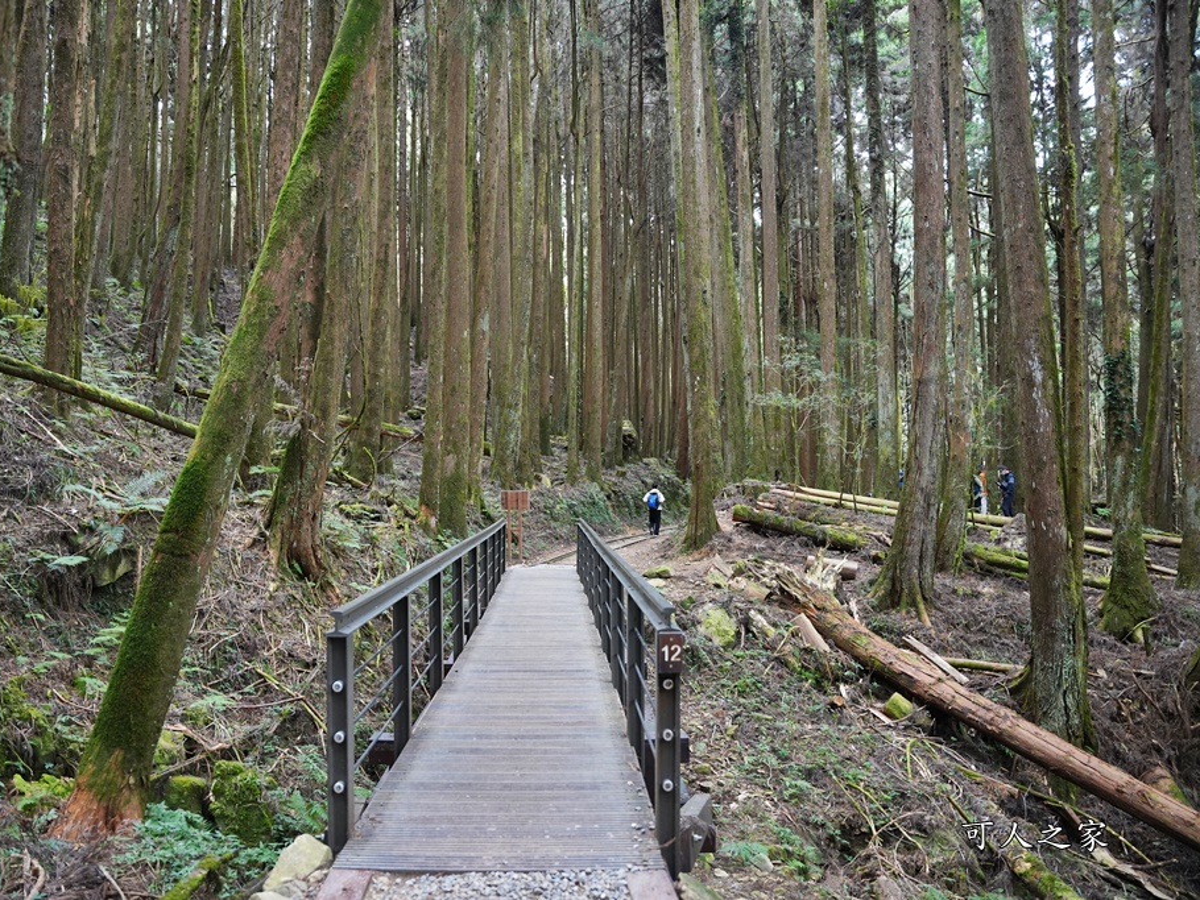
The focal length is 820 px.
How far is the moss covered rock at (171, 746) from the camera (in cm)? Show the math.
Edges: (163, 728), (163, 769)
True size ≈ 23.9 cm
Size in pixels = 769 − 728 = 41 px
Distance = focal length × true size ÷ size in pixels = 820 × 23.9 ÷ 41 = 478.0 cm
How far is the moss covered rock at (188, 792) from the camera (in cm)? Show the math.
Edges: (164, 794), (207, 794)
True size ≈ 23.8 cm
Size in pixels = 207 − 164 = 43 px
Distance = focal length × true size ÷ size in pixels = 820 × 23.8 ÷ 43 = 453.9 cm
